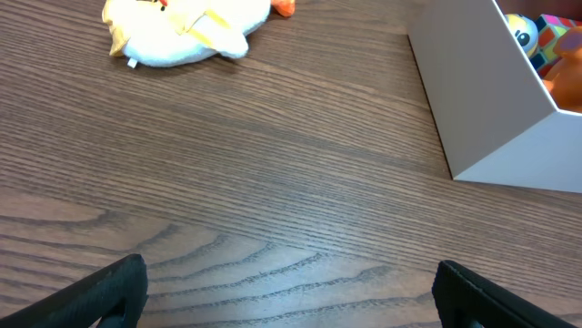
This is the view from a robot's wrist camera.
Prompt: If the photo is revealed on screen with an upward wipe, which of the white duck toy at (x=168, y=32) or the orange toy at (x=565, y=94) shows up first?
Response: The orange toy

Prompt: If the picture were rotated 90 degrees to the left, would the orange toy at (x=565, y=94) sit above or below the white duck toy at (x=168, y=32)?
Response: Above

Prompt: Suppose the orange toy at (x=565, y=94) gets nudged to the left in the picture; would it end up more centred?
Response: Yes

